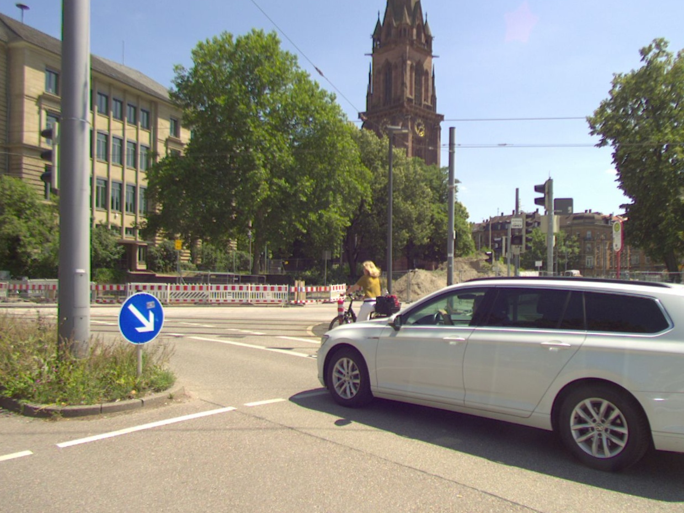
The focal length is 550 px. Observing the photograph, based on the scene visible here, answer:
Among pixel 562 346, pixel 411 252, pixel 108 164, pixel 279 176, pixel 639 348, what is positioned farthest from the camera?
pixel 411 252

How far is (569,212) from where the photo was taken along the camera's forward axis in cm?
1117

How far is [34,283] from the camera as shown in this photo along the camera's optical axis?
3464cm

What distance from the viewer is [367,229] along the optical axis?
53028 mm

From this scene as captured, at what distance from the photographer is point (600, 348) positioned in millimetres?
3977

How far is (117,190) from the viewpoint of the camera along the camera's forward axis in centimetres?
5626

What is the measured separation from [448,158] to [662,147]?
3110cm

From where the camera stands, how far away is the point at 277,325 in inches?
701

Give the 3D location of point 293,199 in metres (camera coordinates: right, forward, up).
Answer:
(-3.73, 43.63, 4.29)

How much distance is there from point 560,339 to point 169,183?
40.6 metres

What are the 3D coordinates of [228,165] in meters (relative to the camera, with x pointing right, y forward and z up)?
(-9.38, 47.06, 7.39)

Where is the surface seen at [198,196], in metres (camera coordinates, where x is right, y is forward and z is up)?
(-10.56, 41.72, 4.34)

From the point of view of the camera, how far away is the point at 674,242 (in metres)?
40.2

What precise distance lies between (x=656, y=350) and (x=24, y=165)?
51227 mm

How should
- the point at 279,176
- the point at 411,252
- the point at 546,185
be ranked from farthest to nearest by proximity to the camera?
the point at 411,252 → the point at 279,176 → the point at 546,185

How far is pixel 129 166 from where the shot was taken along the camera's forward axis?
5751cm

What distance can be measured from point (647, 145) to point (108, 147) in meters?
47.4

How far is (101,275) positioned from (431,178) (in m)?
51.8

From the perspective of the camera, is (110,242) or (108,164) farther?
(108,164)

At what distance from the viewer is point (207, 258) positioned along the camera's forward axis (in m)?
63.3

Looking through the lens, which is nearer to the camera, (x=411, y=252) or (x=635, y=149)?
(x=635, y=149)

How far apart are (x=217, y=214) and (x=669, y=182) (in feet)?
111

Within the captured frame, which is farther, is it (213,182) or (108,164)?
(108,164)
